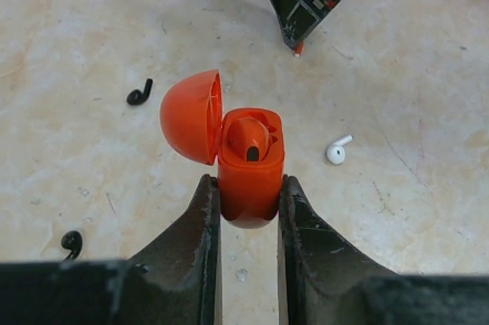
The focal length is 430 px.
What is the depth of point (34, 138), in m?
0.38
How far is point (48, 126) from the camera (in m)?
0.38
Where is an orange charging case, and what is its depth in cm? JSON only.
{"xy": [245, 139], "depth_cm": 12.5}
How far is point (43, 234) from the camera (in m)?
0.34
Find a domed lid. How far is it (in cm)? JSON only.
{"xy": [191, 108], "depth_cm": 12.2}
